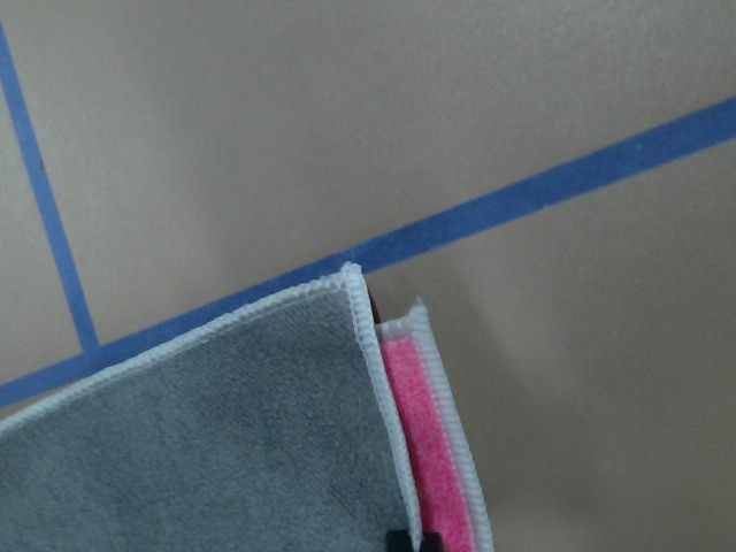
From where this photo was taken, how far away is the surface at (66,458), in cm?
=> Roughly 22.0 cm from the viewpoint.
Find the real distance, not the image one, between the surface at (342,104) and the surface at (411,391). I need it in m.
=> Somewhere around 0.097 m.
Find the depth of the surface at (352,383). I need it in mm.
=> Its depth is about 173 mm.
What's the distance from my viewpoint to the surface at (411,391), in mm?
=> Around 168 mm.
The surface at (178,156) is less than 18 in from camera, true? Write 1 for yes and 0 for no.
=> 1
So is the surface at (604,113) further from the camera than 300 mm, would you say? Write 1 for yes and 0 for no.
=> 0
